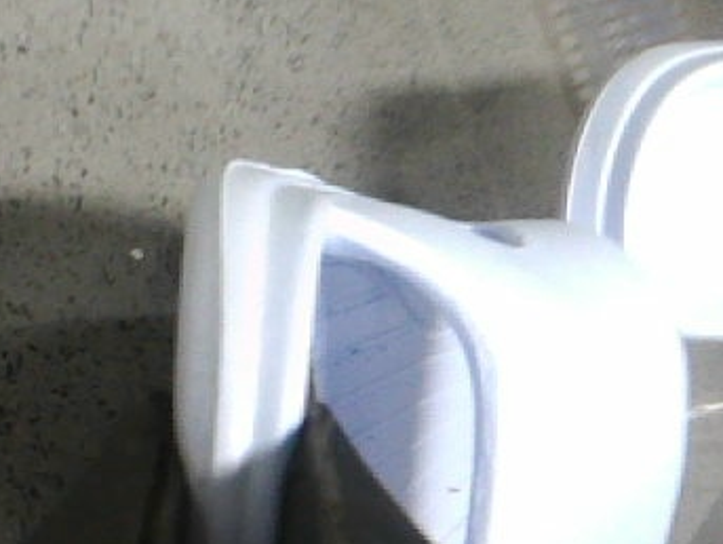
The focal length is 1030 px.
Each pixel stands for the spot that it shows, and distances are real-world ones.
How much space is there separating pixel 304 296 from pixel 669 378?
92 millimetres

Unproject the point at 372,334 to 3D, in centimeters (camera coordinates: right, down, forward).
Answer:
(0.2, 1.0, 17.5)

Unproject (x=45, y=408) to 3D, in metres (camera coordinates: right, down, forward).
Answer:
(-0.062, 0.027, 0.198)

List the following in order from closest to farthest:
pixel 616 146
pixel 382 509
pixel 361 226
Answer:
1. pixel 382 509
2. pixel 361 226
3. pixel 616 146

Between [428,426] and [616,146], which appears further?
[616,146]

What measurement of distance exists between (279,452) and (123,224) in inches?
5.02

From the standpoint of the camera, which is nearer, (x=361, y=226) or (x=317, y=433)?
(x=317, y=433)

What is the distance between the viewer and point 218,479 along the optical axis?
0.361 ft

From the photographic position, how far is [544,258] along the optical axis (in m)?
0.195

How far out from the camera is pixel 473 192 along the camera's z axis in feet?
1.243

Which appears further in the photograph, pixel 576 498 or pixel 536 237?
pixel 536 237

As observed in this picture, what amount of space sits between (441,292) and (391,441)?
36mm

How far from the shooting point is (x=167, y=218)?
24.3 cm

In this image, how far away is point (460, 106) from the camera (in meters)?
0.393

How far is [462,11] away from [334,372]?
0.273 m

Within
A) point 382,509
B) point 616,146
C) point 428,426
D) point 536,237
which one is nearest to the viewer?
point 382,509

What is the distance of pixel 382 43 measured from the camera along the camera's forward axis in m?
0.357

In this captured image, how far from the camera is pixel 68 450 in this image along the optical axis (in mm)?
200

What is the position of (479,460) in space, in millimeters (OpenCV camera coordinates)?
(17, 27, 154)

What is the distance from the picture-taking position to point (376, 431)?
0.581 ft

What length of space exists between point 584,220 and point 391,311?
129 millimetres

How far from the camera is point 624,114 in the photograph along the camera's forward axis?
29.5 centimetres
